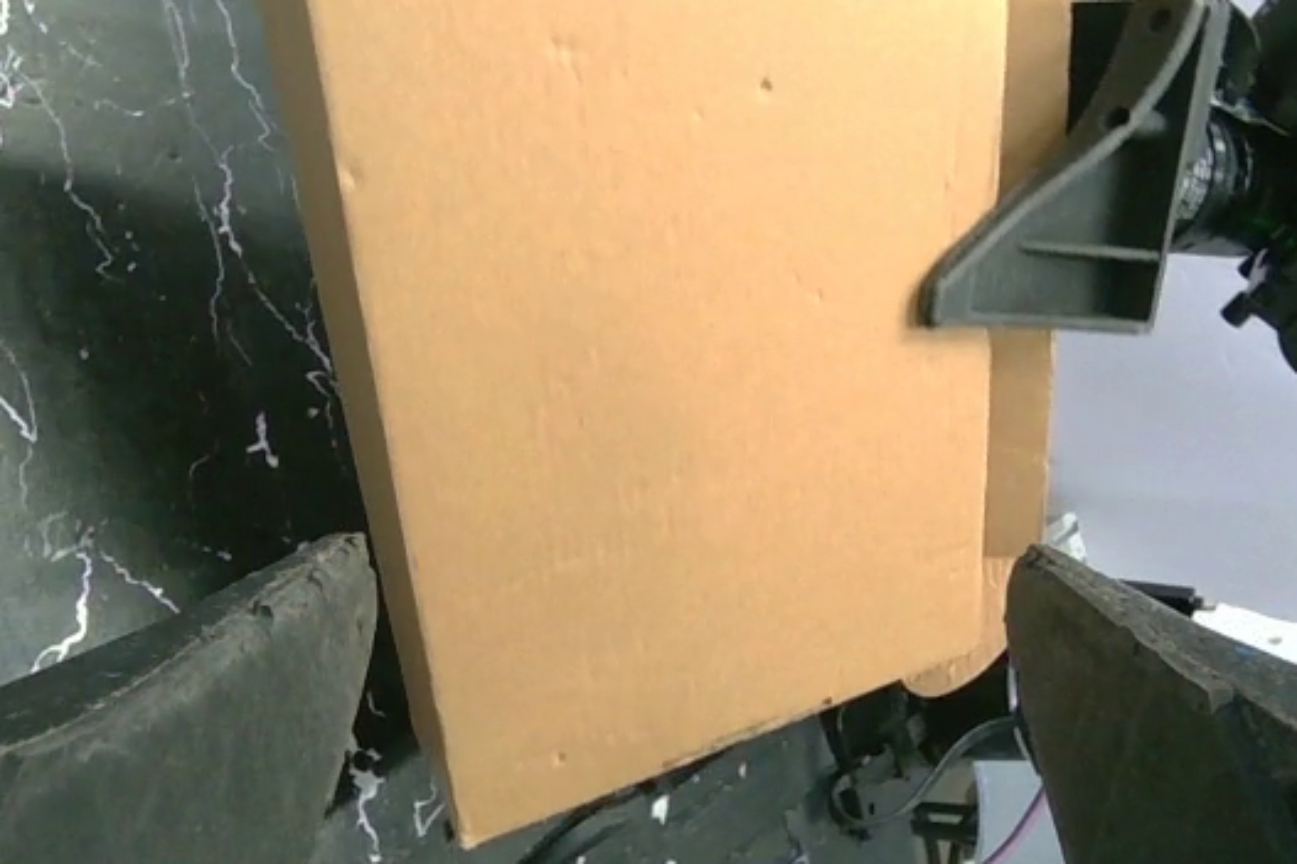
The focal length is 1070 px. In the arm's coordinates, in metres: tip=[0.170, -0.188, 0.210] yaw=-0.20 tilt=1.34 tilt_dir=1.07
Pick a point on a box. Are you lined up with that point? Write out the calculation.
Box: at (641, 50)
Spot straight below the gripper: (72, 661)
Error right in the picture ≈ 0.034 m
Error up in the picture ≈ 0.128 m
Picture right, in the arm's axes = (cos(yaw), sin(yaw)) = (cos(-0.20), sin(-0.20)) = (0.980, -0.199)
Picture up, in the arm's axes = (-sin(yaw), cos(yaw)) = (0.199, 0.980)
Move = error right × picture right + error up × picture up = 0.034 × (0.980, -0.199) + 0.128 × (0.199, 0.980) = (0.059, 0.119) m
Target = tip + move = (0.170, -0.188) + (0.059, 0.119) = (0.229, -0.069) m
Length of the move = √(0.059² + 0.119²) = 0.133 m
Lined up (within 0.02 m)? 0.133 ≥ 0.02, so no
